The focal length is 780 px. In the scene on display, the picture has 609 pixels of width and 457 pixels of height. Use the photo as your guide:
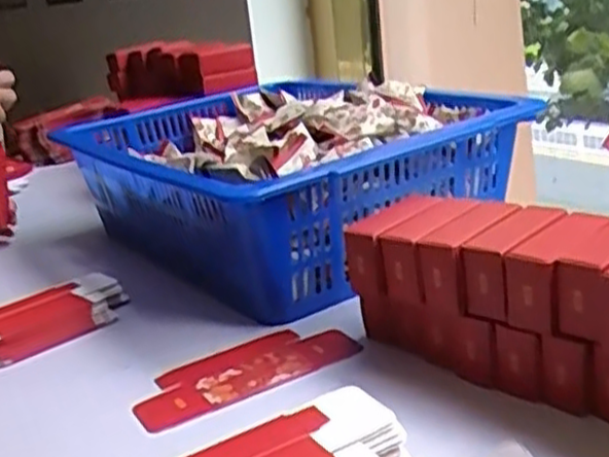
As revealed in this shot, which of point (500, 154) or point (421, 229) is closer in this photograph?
point (421, 229)

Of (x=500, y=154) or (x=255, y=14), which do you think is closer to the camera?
(x=500, y=154)

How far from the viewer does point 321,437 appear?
0.405 m

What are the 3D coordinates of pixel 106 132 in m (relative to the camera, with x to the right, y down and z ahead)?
(-0.237, -0.115, 0.936)

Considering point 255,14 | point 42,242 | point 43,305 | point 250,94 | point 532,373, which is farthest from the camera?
point 255,14

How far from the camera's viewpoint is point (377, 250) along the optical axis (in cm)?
55.2

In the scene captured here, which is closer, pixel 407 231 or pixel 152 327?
pixel 407 231

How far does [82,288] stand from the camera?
26.45 inches

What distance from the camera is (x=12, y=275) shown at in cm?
82.1

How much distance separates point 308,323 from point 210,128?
0.377m

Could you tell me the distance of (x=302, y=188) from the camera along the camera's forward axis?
609 millimetres

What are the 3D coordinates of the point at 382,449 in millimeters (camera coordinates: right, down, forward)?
(40, 112, 398)

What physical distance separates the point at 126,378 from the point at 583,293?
1.387ft

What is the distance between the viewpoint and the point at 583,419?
1.591ft

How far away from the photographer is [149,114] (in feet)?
2.905

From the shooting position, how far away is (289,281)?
636 mm

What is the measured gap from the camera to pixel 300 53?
189.9 centimetres

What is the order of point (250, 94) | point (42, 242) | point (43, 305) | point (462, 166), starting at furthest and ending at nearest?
1. point (250, 94)
2. point (42, 242)
3. point (462, 166)
4. point (43, 305)

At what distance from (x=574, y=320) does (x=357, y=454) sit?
171 mm

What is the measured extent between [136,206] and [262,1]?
115.9cm

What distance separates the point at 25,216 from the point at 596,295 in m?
0.838

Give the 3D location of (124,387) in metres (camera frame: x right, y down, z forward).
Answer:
(-0.165, 0.146, 0.720)

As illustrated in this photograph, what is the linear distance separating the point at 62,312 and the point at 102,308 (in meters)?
0.033
